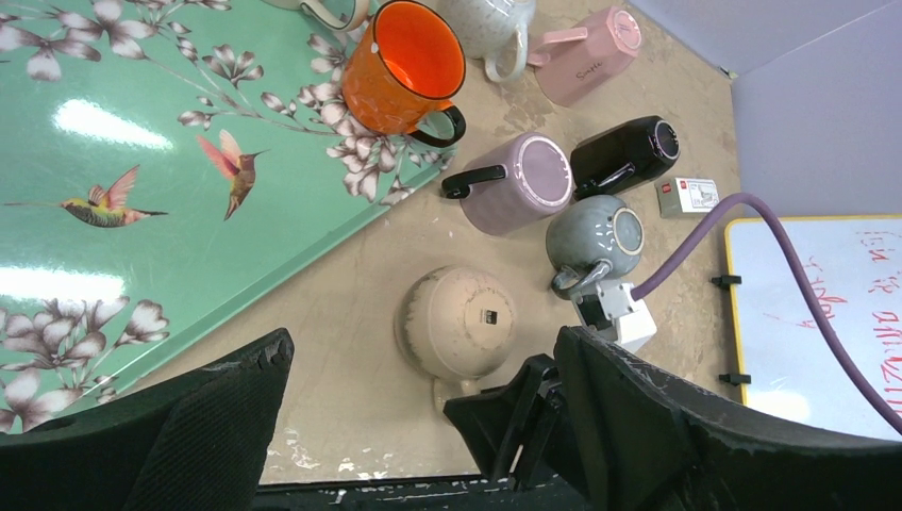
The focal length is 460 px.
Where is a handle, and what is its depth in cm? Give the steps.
Position in the image: (455, 185)
Endpoints: (442, 193), (505, 169)
Size in pixels = √((505 - 442)² + (193 - 169)²) = 67 px
Actual size ≈ 6.5 cm
Distance = focal length · actual size / size in pixels = 460 · 6.5 / 67 = 44.6 cm
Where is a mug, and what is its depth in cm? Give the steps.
Position in the image: (415, 37)
Endpoints: (351, 55), (461, 83)
Size in pixels = √((461 - 351)² + (83 - 55)²) = 114 px
Actual size ≈ 9.5 cm
Distance = focal length · actual size / size in pixels = 460 · 9.5 / 114 = 38.3 cm
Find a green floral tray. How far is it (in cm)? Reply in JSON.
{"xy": [180, 125], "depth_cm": 34.4}
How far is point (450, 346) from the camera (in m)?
0.353
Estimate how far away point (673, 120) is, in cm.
75.6
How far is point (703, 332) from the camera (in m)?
0.694
